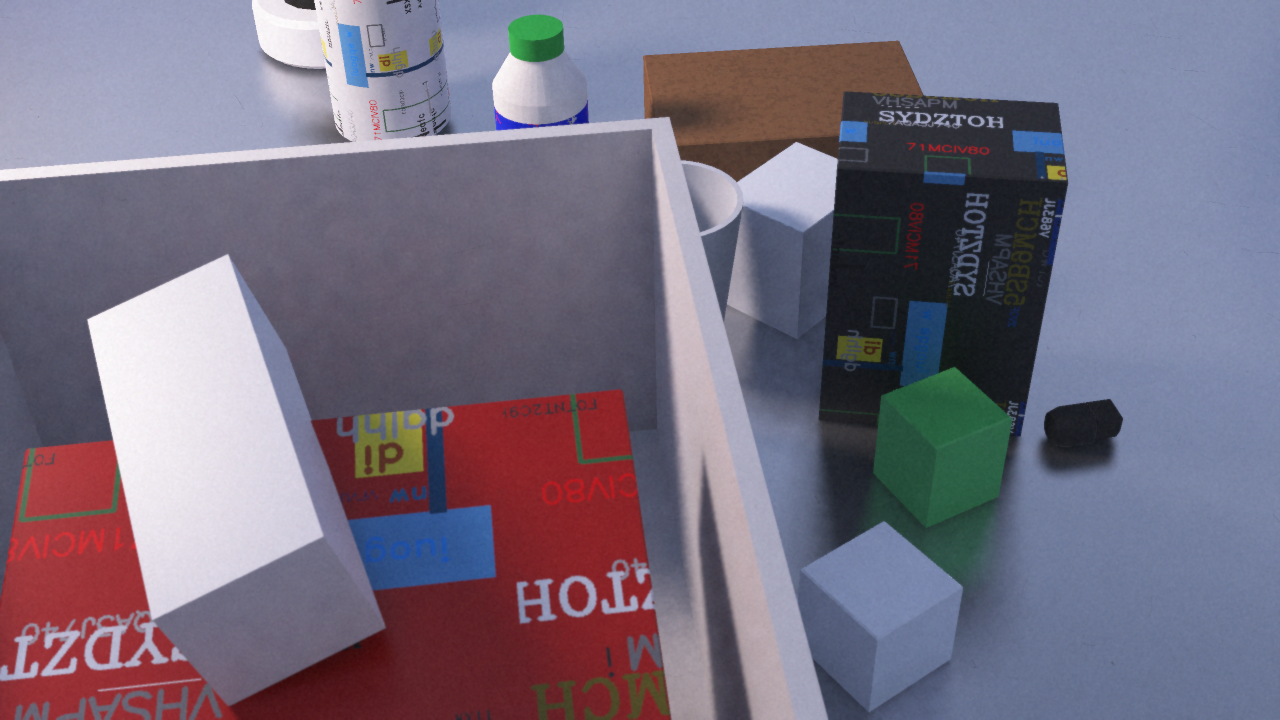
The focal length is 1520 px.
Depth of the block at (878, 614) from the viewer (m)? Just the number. 0.585
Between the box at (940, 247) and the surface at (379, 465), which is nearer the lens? surface at (379, 465)
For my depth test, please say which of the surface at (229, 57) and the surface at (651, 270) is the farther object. surface at (229, 57)
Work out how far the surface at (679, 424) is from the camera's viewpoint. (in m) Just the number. 0.625
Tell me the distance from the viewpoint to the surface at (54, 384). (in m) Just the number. 0.673
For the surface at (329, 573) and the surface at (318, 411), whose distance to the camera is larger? surface at (318, 411)
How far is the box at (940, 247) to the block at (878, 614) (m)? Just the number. 0.172
